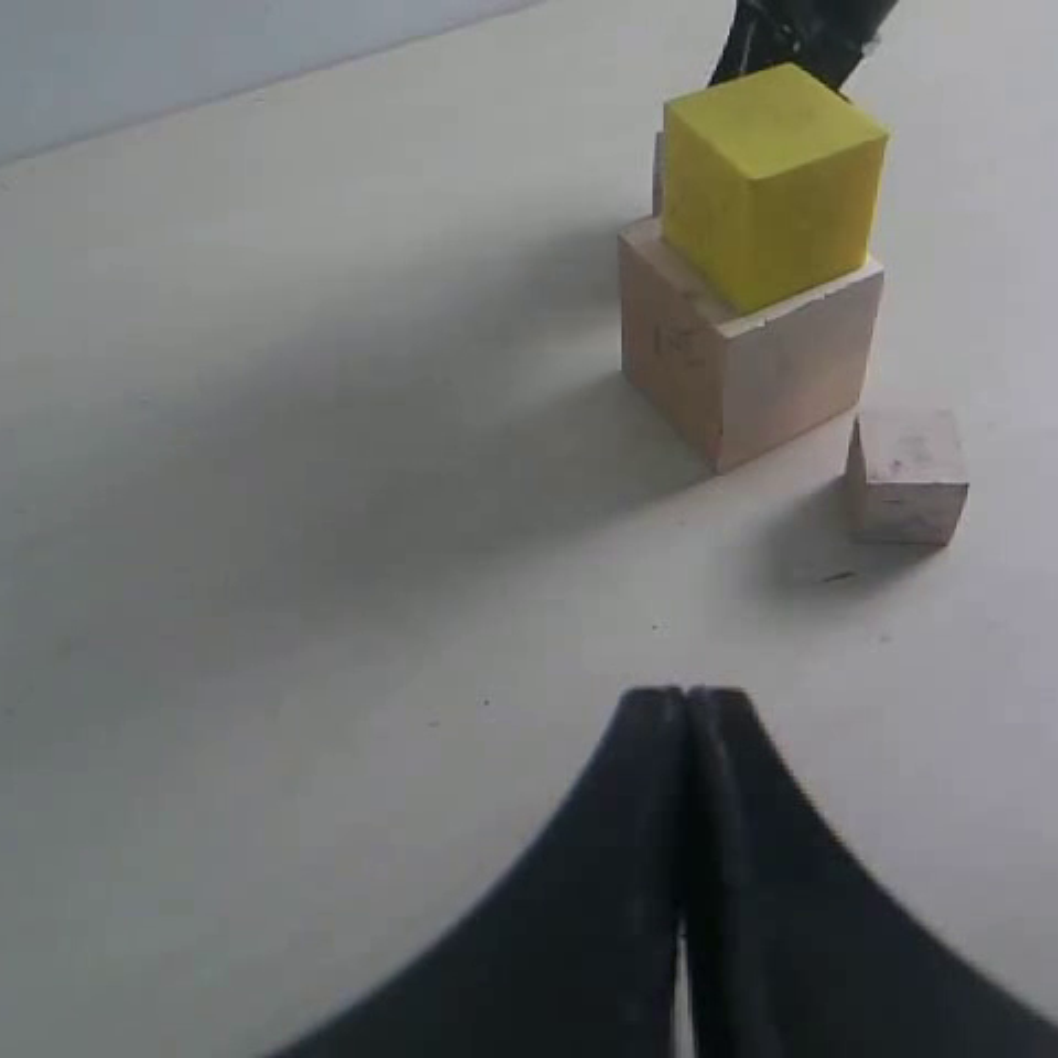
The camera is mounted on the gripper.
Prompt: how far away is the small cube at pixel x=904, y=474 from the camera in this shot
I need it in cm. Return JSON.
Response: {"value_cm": 42.1}

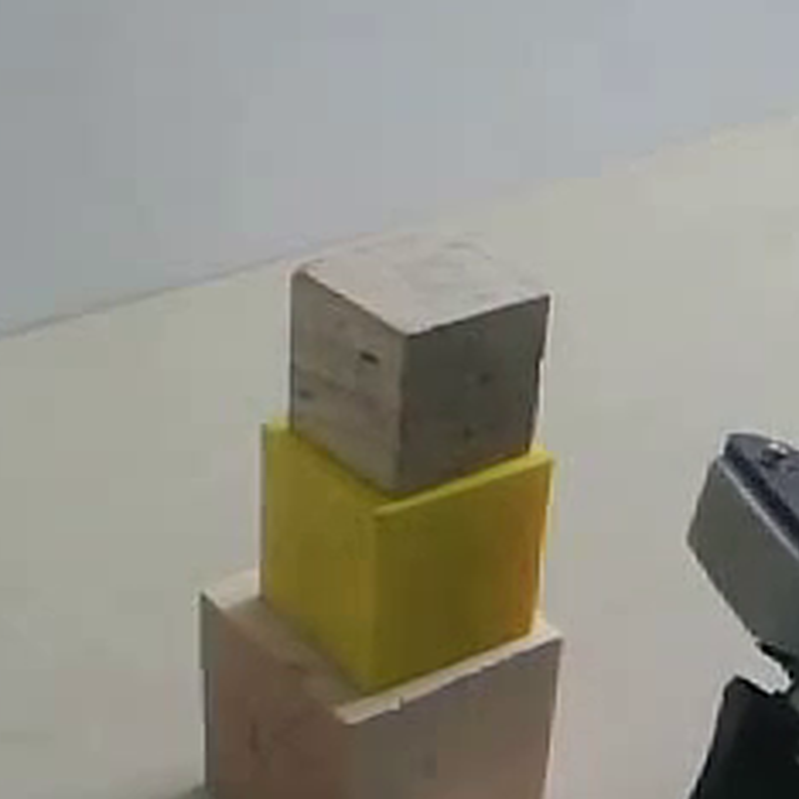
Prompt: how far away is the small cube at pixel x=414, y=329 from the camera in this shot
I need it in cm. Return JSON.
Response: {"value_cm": 42.0}

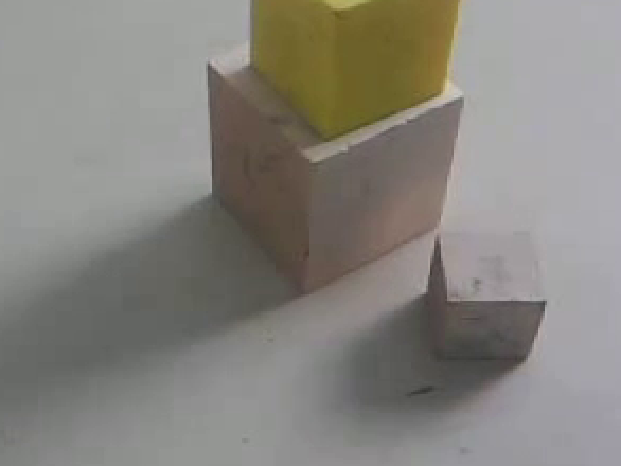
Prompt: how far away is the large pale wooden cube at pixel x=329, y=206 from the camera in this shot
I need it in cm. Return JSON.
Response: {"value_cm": 43.5}

